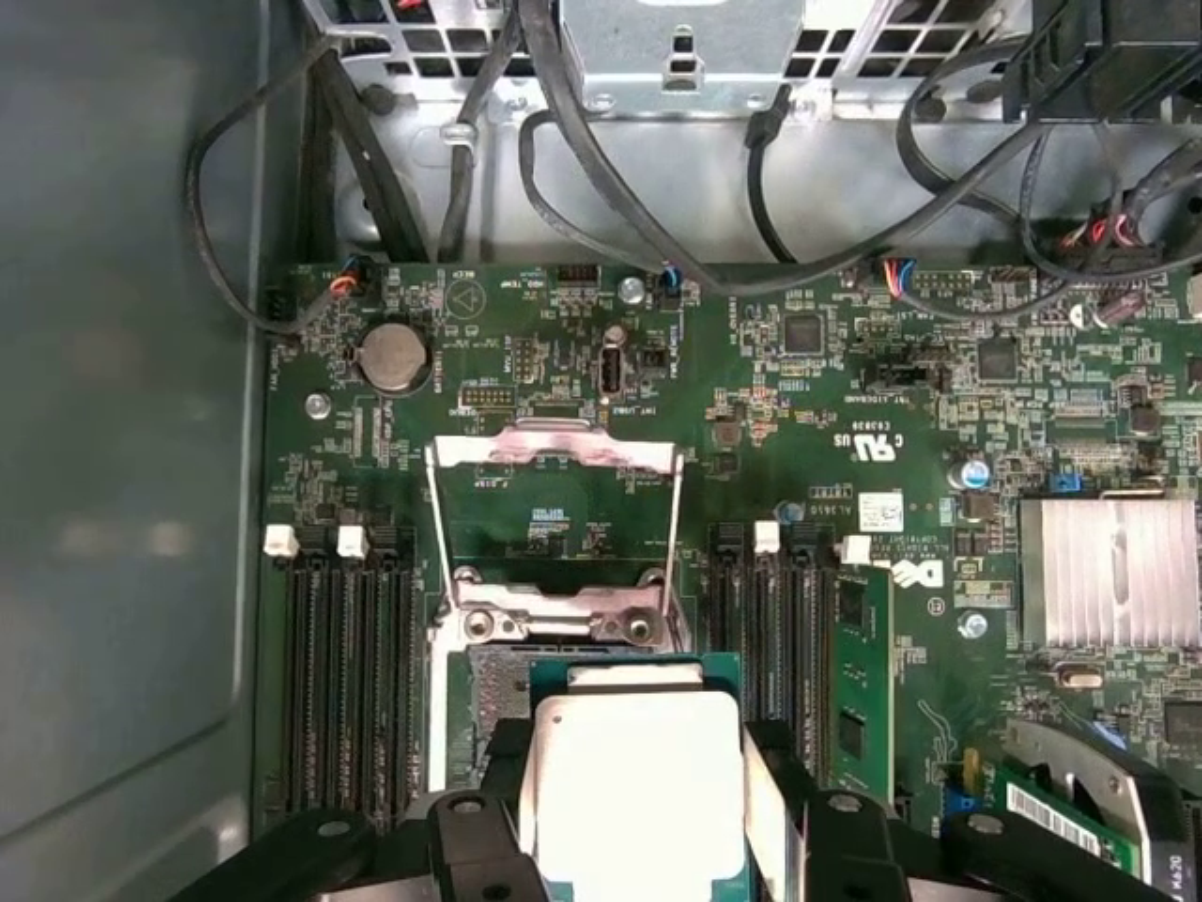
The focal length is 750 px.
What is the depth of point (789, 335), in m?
0.224
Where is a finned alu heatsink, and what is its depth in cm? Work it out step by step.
Pixel: (1109, 564)
Edges: (1110, 500), (1110, 645)
Size in pixels = 645 − 500 = 145 px
Real size ≈ 4.1 cm
Distance from the camera = focal length × real size / size in pixels = 750 × 4.1 / 145 = 21.2 cm
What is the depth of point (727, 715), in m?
0.153
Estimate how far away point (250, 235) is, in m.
0.219
